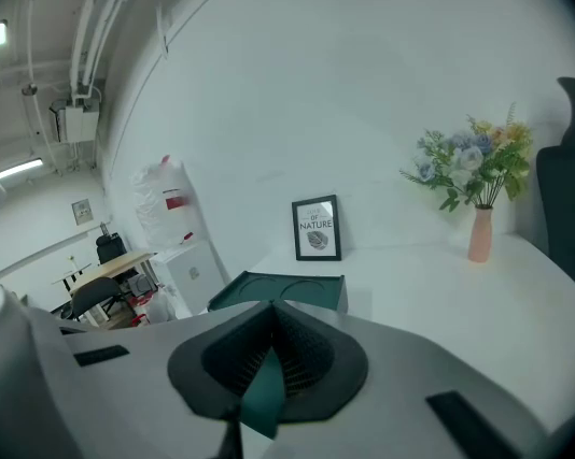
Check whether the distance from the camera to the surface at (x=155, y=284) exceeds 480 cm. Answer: nope
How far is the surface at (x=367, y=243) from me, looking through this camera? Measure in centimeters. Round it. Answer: 50 cm
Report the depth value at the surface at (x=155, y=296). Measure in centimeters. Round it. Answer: 105 cm
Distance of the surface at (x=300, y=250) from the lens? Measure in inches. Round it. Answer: 22 in
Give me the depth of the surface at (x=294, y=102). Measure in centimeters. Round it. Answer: 43 cm
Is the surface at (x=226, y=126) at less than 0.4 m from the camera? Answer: nope
